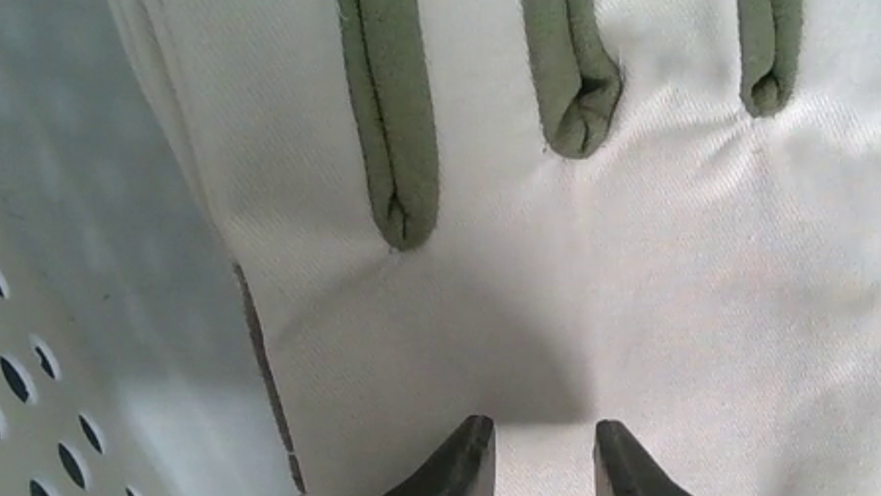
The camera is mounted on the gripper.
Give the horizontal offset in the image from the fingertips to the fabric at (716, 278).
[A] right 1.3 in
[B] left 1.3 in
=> A
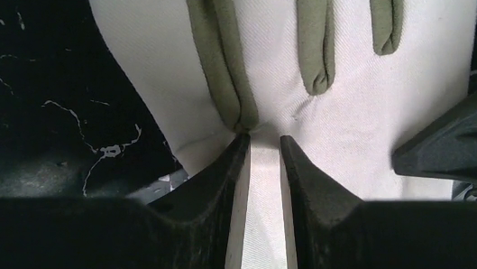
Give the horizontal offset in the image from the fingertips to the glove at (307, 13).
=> Right 0.6 in
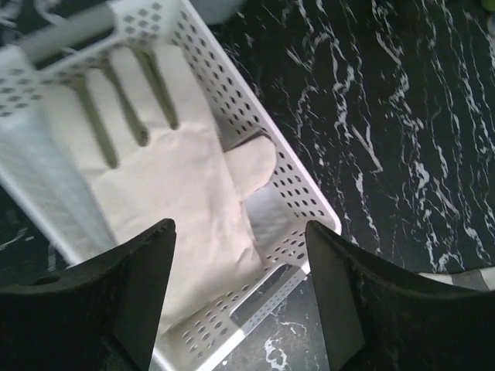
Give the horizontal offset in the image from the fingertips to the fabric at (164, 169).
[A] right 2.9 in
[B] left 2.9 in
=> B
